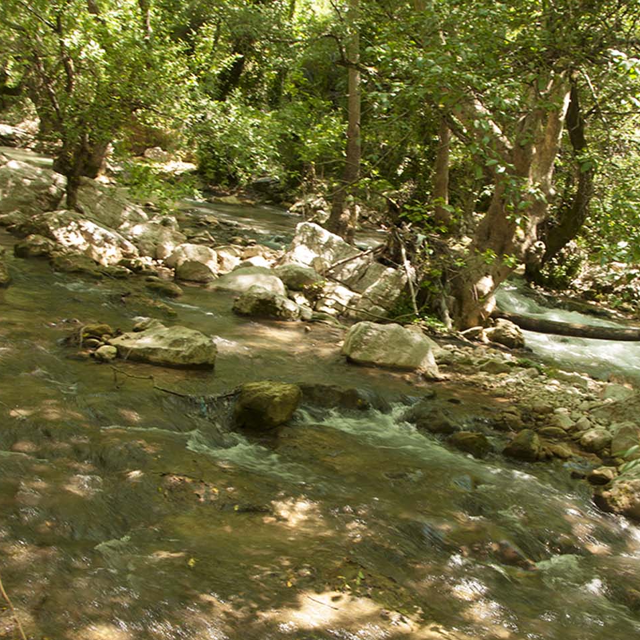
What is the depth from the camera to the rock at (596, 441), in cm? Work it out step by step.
Opposite edges: (578, 439), (612, 439)
Physical size across the view ≈ 35.2 cm
Apparent size = 612 − 578 = 34 px
Focal length ≈ 700 px
Distance from the camera = focal length × physical size / apparent size = 700 × 35.2 / 34 = 724.7 cm
